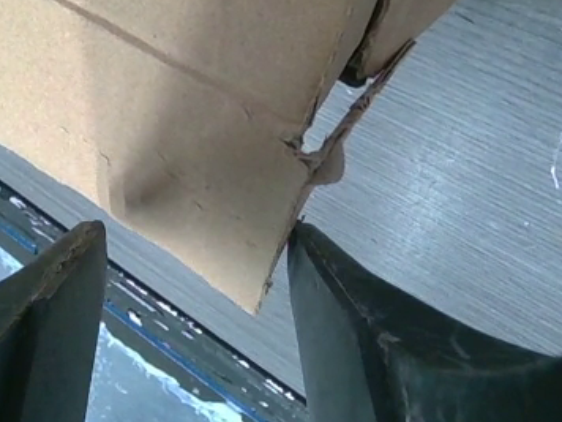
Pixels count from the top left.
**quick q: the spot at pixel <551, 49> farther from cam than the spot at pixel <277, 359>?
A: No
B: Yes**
A

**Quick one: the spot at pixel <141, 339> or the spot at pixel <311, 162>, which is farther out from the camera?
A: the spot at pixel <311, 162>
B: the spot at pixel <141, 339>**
B

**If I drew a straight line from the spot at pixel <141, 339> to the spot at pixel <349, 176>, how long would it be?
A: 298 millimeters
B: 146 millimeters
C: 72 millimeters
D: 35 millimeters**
A

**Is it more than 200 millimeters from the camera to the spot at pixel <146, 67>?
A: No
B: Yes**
A

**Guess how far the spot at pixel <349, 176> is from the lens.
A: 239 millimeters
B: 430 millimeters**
A

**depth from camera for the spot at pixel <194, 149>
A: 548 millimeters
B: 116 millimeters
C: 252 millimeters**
B

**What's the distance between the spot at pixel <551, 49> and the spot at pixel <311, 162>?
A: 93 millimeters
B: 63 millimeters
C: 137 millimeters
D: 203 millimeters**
A

